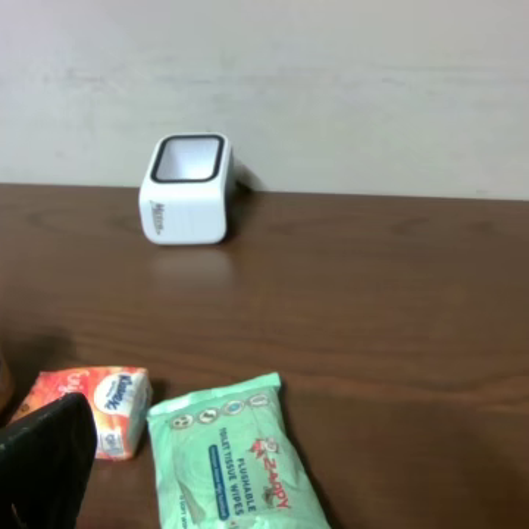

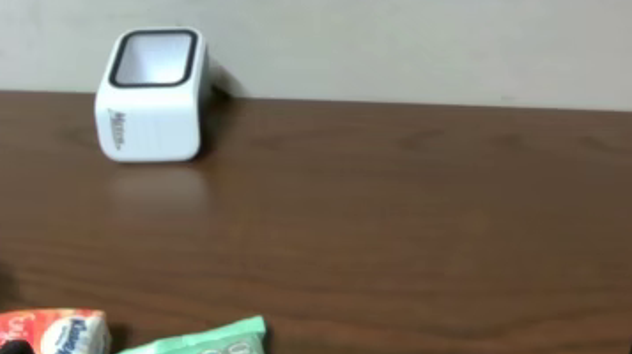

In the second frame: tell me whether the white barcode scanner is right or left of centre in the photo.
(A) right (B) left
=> (B) left
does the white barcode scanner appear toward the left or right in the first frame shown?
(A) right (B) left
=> (B) left
